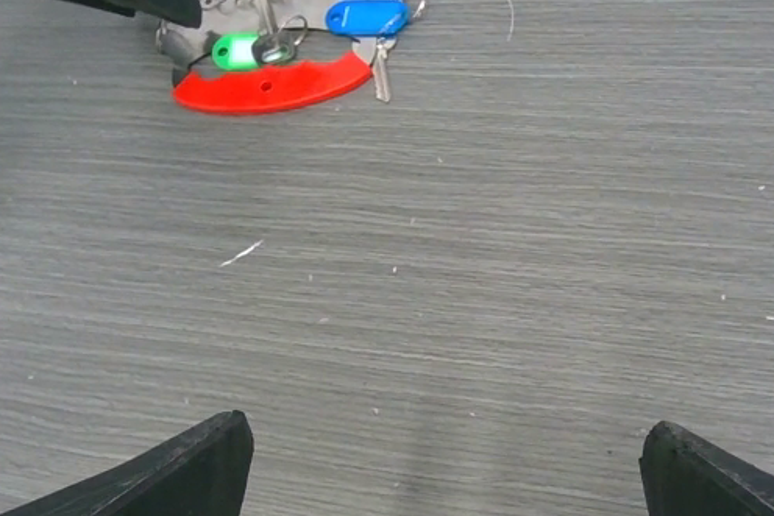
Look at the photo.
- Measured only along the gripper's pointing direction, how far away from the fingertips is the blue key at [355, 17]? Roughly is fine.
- 31 cm.
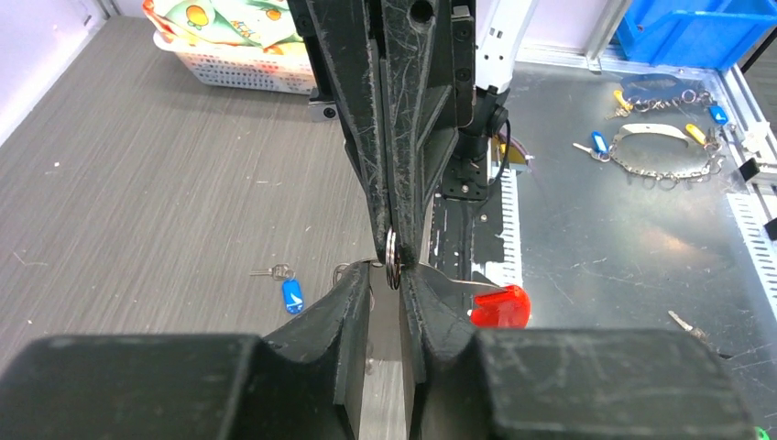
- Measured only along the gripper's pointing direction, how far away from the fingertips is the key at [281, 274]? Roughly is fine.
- 21 cm.
